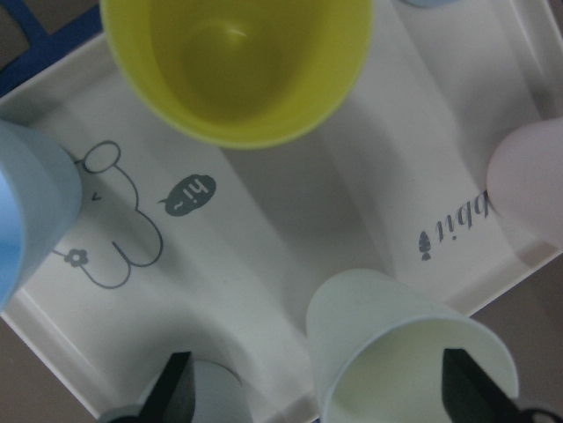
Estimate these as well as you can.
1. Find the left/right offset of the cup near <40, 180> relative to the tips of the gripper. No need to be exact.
0.09 m left
